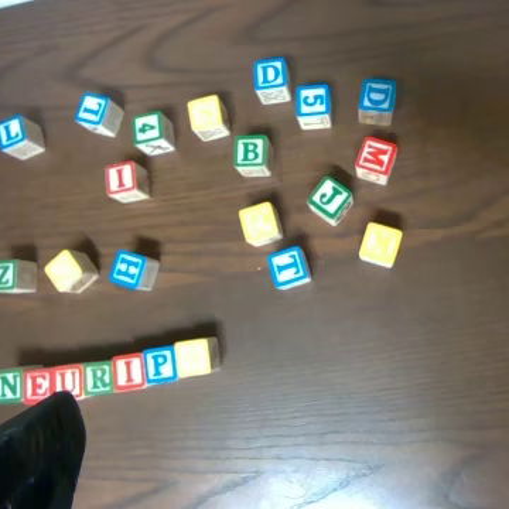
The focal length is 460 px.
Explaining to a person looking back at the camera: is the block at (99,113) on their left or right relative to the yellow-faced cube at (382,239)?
right

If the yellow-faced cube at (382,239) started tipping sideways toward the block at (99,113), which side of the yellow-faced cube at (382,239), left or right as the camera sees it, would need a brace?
left

